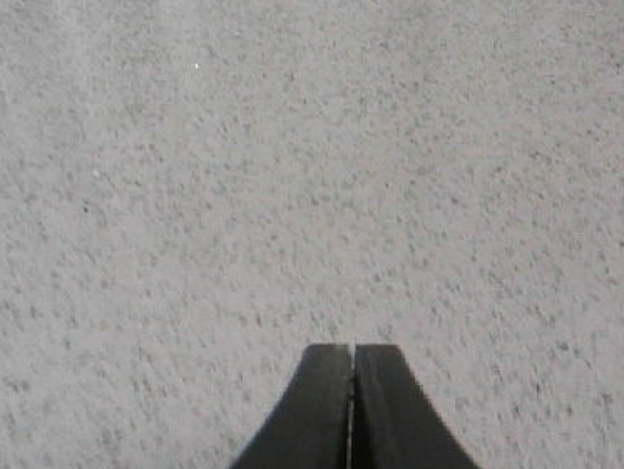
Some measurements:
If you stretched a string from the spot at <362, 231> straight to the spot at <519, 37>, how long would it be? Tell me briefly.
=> Around 17.2cm.
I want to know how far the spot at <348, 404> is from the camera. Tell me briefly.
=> The spot at <348, 404> sits about 9.7cm away.
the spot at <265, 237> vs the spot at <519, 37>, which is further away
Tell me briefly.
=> I think the spot at <519, 37>.
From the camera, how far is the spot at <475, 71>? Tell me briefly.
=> 41.3cm from the camera.
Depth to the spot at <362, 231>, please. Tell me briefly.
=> I'd estimate 33.2cm.
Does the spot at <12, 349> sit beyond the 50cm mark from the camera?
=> no
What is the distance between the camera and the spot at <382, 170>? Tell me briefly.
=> Maybe 36.1cm.
